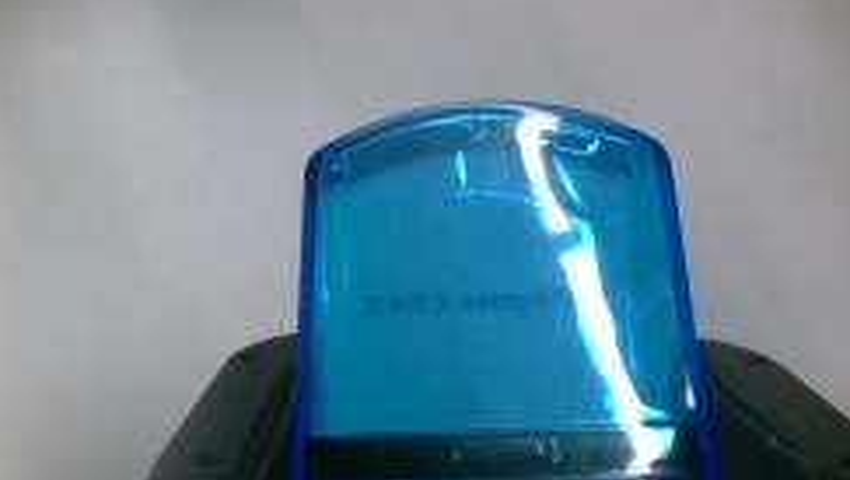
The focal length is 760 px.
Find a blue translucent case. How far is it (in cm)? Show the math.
Location: (501, 425)
Edges: (298, 342), (690, 329)
Apparent size = sqrt((690 - 298)**2 + (342 - 329)**2) = 392 px
Physical size ~ 4.4 cm
Distance from the camera = focal length * physical size / apparent size = 760 * 4.4 / 392 = 8.5 cm
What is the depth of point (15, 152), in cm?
23.4
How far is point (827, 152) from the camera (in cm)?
21.3
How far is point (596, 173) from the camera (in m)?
0.086
